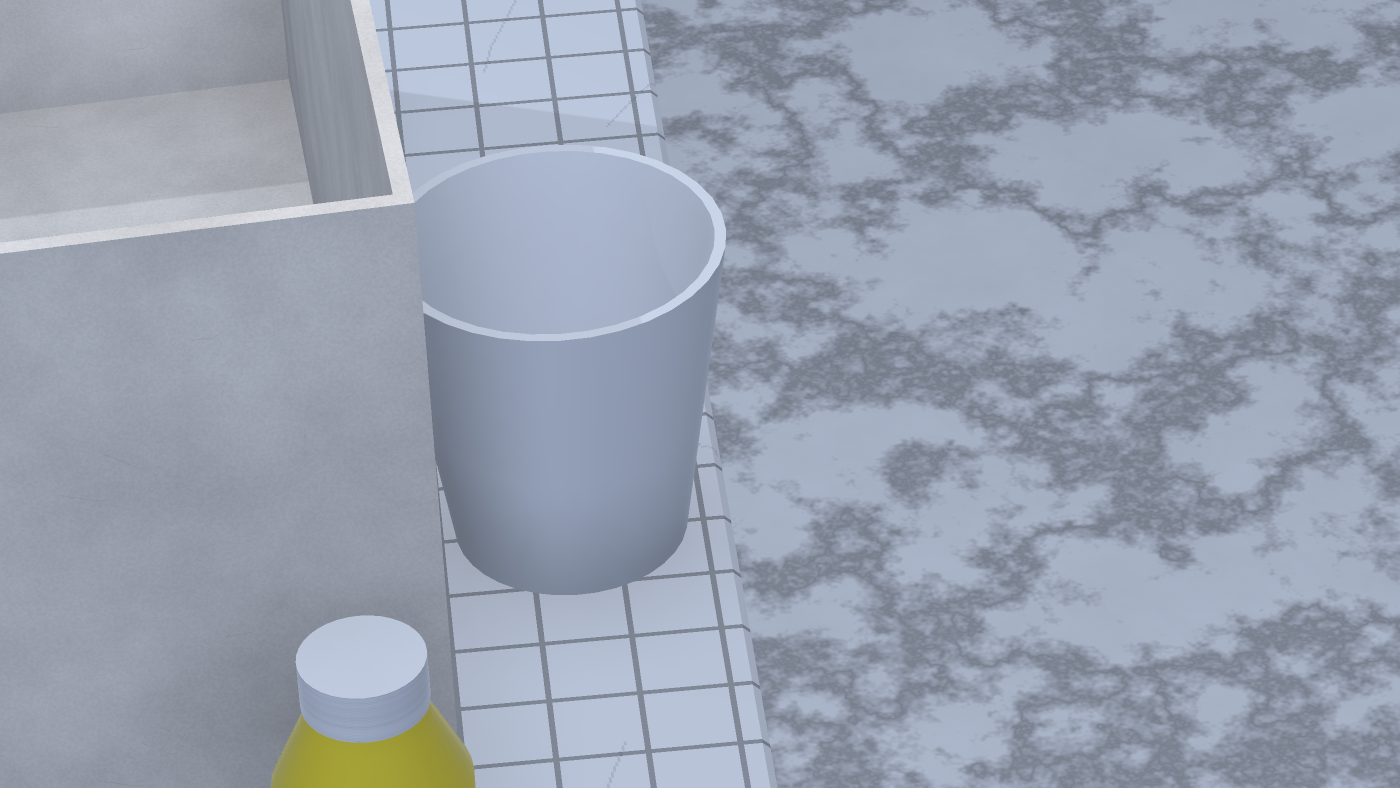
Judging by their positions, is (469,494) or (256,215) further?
(469,494)

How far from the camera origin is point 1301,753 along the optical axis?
8.602ft

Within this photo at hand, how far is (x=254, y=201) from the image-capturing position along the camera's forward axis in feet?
5.104

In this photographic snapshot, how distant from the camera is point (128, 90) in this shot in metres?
1.602

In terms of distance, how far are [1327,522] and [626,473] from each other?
1438mm

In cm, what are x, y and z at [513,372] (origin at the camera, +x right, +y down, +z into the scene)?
(-4.8, -0.6, 134.8)

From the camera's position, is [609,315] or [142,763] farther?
[609,315]

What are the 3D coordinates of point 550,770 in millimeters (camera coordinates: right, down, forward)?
(-38, 96, 1347)

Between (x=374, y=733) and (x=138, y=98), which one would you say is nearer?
(x=374, y=733)

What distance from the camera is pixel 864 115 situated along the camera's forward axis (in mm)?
3101

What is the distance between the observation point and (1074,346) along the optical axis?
2.907 metres

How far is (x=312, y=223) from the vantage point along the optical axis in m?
1.164

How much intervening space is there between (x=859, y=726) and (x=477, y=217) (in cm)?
126.6

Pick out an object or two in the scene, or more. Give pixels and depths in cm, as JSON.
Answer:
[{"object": "cup", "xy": [576, 410], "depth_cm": 135.6}]

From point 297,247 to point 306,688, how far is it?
0.337 feet

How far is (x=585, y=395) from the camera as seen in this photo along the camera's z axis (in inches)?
53.27

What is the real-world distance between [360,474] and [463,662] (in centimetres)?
18.5

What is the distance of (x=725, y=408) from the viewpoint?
2.872m
